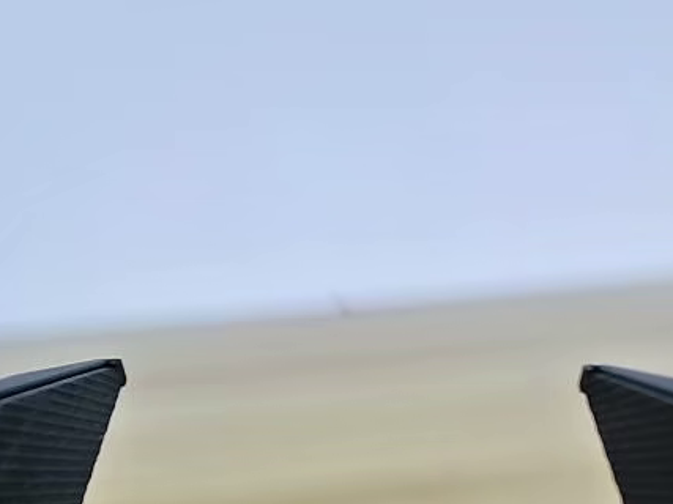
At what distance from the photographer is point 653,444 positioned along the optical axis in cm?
6.9

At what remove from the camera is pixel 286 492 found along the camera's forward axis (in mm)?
321

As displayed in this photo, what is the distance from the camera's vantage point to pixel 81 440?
8.0 cm

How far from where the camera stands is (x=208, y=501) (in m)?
0.314

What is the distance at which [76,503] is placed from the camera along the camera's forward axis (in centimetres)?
7.8

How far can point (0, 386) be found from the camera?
64 mm

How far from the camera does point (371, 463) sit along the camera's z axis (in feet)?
1.160

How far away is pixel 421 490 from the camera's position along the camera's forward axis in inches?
12.43
